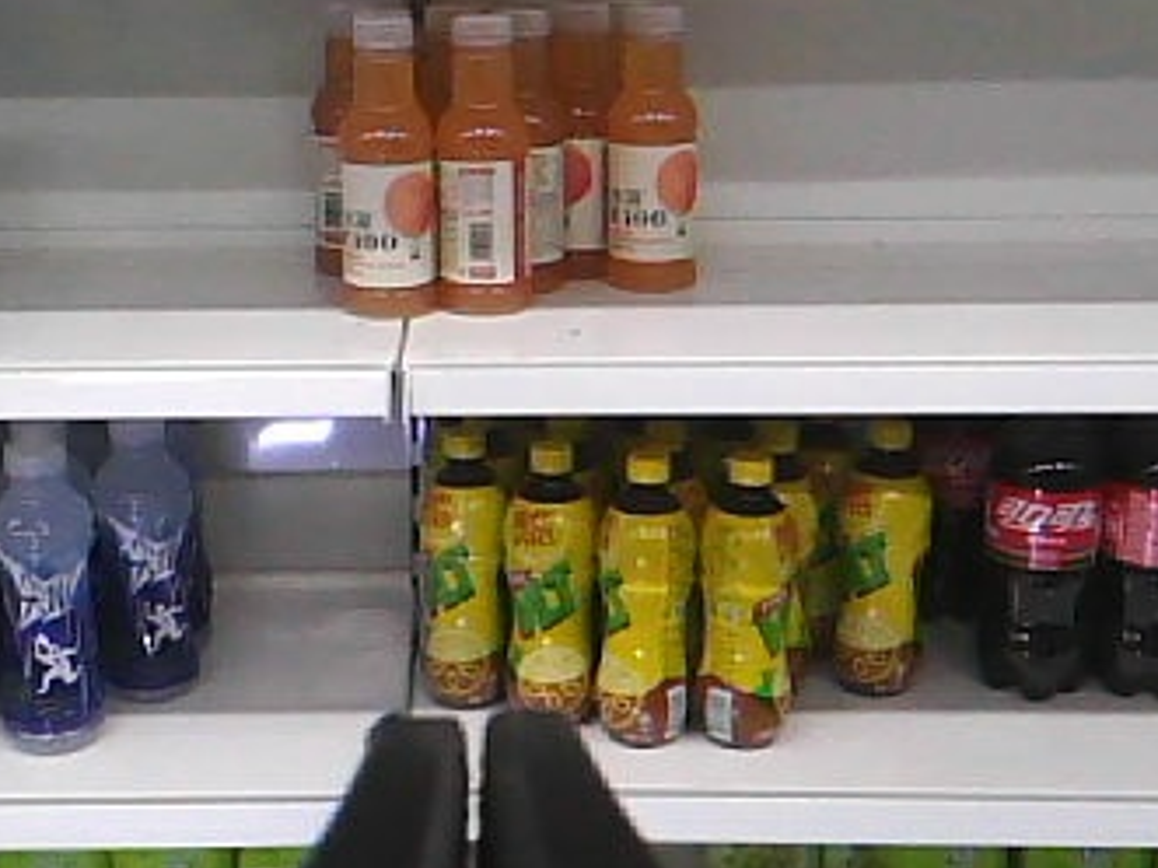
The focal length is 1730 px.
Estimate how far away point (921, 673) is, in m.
1.279
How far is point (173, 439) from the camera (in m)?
1.324
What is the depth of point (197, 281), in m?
1.256
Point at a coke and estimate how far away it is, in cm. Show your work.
Pixel: (1040, 523)
Edges: (989, 554), (1094, 560)
Size in the image = √((1094 − 989)² + (560 − 554)²) = 105 px
Real size ≈ 7.1 cm
Distance from the camera = focal length × real size ÷ size in the image = 1730 × 7.1 ÷ 105 = 117.0 cm
